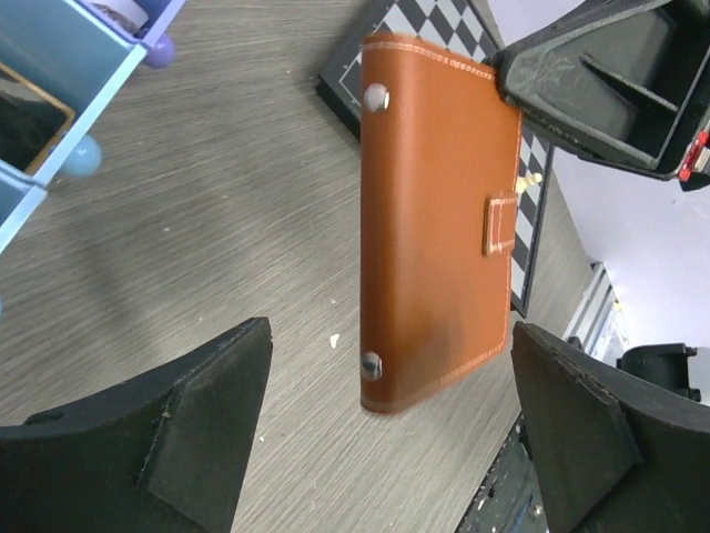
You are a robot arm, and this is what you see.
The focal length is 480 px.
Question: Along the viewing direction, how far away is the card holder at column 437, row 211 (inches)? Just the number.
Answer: 5.4

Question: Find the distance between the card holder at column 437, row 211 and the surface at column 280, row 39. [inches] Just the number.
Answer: 11.3

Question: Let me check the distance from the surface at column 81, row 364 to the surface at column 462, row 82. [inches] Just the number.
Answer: 8.3

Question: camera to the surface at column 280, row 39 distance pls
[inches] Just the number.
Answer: 14.4

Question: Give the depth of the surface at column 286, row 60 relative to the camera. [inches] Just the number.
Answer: 14.4

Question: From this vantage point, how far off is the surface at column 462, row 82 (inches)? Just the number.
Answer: 5.5

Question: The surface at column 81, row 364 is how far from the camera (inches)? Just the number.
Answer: 9.2

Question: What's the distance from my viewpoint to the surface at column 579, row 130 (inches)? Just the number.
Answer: 6.7

